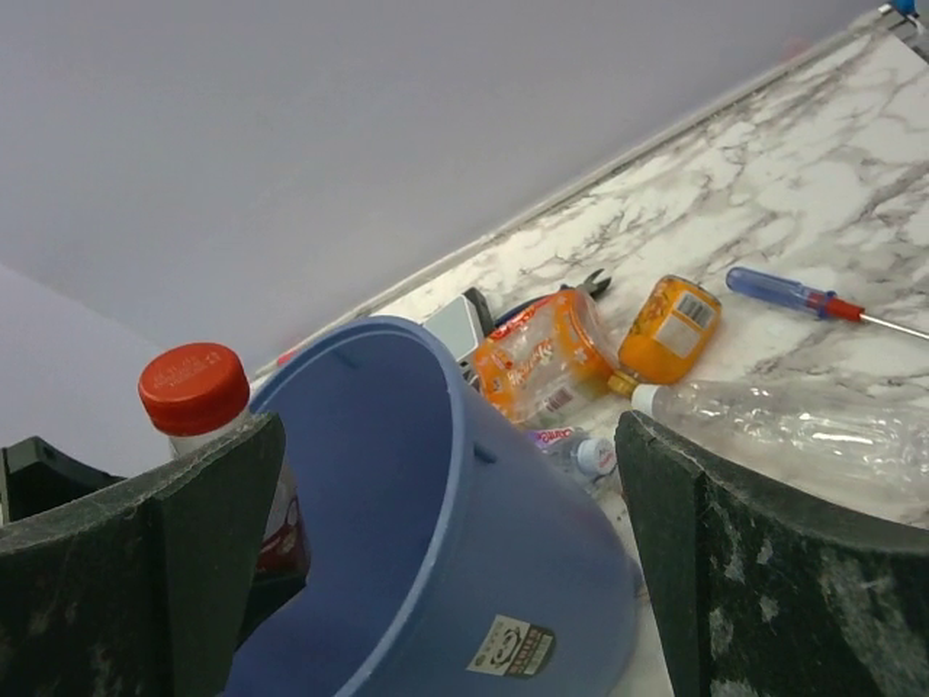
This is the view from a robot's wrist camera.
Does the orange bottle at (675, 323) fall inside the right half of the frame?
Answer:
yes
Which way must the camera pan, right or left, for the orange bottle at (675, 323) to leave the frame without ever passing the middle?
Answer:
left
